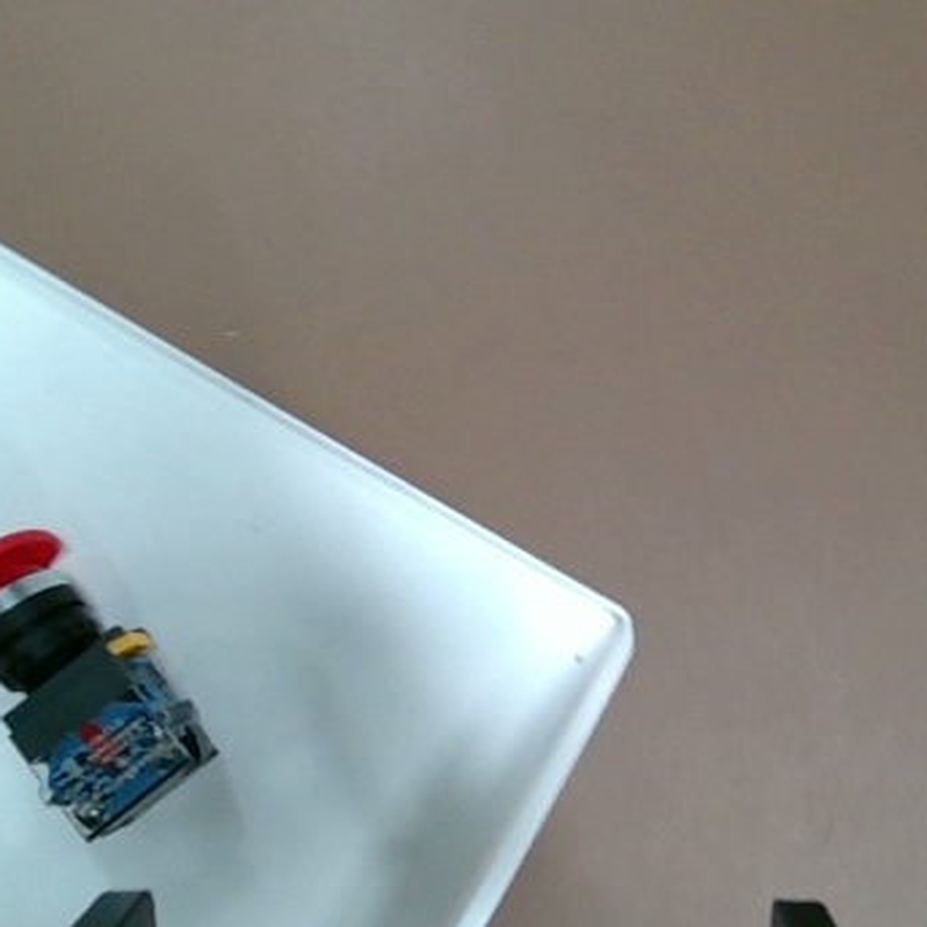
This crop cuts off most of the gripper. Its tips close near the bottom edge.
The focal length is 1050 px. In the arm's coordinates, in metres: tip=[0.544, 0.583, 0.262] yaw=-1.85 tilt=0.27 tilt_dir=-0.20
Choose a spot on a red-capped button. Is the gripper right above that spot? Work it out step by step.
Red-capped button: pixel (9, 555)
Spot straight below the gripper: (509, 834)
Offset right in the image ~ -0.129 m
Offset up in the image ~ 0.075 m
Image right, in the arm's axes = (cos(yaw), sin(yaw)) = (cos(-1.85), sin(-1.85)) = (-0.276, -0.961)
Image up, in the arm's axes = (-sin(yaw), cos(yaw)) = (0.961, -0.276)
Move = offset right * image right + offset up * image up = -0.129 * (-0.276, -0.961) + 0.075 * (0.961, -0.276) = (0.108, 0.103) m
Goal = tip + move = (0.544, 0.583) + (0.108, 0.103) = (0.652, 0.686) m
Distance to move = sqrt(0.108**2 + 0.103**2) = 0.149 m
Lined up (within 0.02 m)? 0.149 >= 0.02, so no
